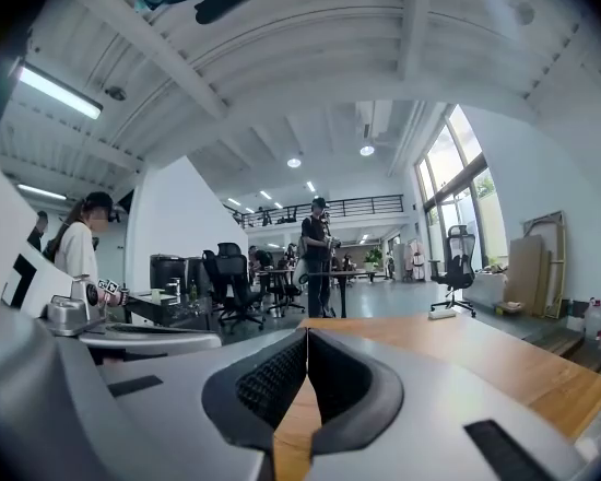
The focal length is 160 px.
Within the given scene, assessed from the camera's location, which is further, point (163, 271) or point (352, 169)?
point (352, 169)

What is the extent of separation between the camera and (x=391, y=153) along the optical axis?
548.4 cm

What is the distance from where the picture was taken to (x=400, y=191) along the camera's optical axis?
18.960 ft

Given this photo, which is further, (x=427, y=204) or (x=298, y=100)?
(x=427, y=204)

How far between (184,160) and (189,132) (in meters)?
2.020

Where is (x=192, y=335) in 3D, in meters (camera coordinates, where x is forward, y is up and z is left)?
(0.105, -0.073, 0.086)

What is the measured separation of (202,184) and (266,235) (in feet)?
10.340

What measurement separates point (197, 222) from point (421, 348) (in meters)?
4.227

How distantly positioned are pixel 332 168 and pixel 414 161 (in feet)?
10.159

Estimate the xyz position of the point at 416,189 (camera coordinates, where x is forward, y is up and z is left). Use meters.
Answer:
(4.768, 1.791, -3.942)

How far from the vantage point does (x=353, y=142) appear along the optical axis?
17.260 feet

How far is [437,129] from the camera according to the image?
319.7 centimetres

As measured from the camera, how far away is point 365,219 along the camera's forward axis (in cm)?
582.1

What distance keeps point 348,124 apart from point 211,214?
4851 mm

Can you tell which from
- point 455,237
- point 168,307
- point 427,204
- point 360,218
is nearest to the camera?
point 168,307

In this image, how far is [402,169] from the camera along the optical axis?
18.109ft

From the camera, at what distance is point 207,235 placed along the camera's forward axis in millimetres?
3737

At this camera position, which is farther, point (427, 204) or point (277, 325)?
point (427, 204)

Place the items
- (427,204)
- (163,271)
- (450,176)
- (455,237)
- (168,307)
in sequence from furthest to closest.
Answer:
(427,204) → (450,176) → (163,271) → (455,237) → (168,307)

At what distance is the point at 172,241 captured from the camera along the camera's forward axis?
8.778 ft

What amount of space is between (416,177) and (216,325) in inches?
268.64

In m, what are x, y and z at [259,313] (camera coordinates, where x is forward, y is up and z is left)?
(2.577, -1.213, 0.698)

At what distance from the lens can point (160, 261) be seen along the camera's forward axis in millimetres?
2189
